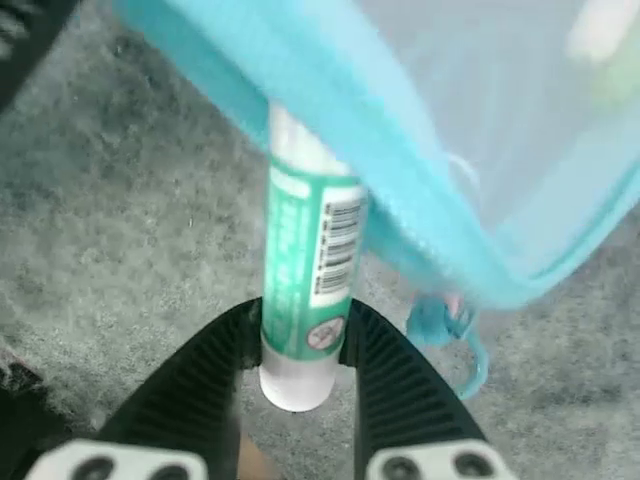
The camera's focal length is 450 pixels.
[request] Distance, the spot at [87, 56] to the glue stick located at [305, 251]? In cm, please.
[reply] 12.3 cm
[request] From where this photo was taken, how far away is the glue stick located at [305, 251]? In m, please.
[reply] 0.082 m
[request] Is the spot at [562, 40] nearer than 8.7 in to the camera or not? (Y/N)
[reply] Y
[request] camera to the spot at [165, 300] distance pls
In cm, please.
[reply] 19.7 cm
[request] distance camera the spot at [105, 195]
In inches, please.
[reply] 6.9 in
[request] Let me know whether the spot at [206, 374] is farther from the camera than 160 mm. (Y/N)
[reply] N
